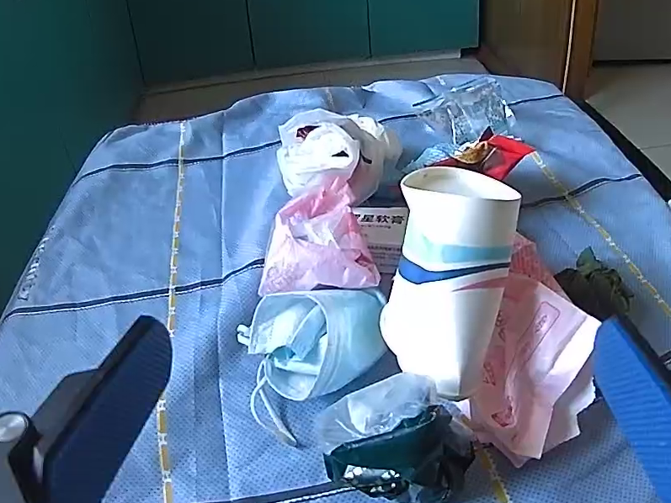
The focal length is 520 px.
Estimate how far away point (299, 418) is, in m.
0.249
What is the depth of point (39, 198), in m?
0.907
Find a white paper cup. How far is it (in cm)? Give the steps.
Location: (440, 312)
Edge pixels: (398, 272), (503, 292)
Size in pixels = √((503 − 398)² + (292 − 272)²) = 107 px
True size ≈ 4.6 cm
Depth = focal length × true size ÷ size in pixels = 520 × 4.6 ÷ 107 = 22.4 cm
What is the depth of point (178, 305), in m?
0.317
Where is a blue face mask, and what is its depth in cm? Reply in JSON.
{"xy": [314, 339], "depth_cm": 25.5}
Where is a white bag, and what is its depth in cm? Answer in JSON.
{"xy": [356, 149], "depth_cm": 30.5}
